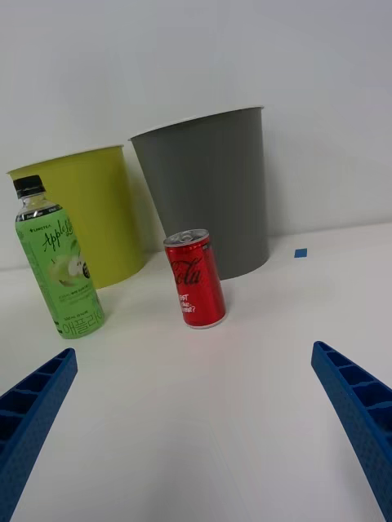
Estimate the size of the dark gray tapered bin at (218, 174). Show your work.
Physical size ≈ 22.7 cm
Edge pixels: (195, 119), (229, 277)
Apparent size = sqrt((229 - 195)^2 + (277 - 119)^2) = 162 px
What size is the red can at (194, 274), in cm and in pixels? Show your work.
Physical size ≈ 11.1 cm
Edge pixels: (184, 232), (207, 326)
Apparent size = sqrt((207 - 184)^2 + (326 - 232)^2) = 97 px
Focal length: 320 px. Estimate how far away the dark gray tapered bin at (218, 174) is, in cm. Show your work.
Depth = focal length * physical size / apparent size = 320 * 22.7 / 162 = 44.8 cm
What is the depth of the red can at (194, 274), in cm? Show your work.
Depth = focal length * physical size / apparent size = 320 * 11.1 / 97 = 36.6 cm
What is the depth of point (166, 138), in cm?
40.9
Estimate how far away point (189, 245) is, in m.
0.333
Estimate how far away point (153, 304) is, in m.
0.462
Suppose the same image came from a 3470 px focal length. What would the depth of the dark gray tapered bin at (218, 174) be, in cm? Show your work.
Depth = focal length * physical size / apparent size = 3470 * 22.7 / 162 = 486.2 cm
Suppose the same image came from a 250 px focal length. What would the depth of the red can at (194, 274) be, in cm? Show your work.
Depth = focal length * physical size / apparent size = 250 * 11.1 / 97 = 28.6 cm
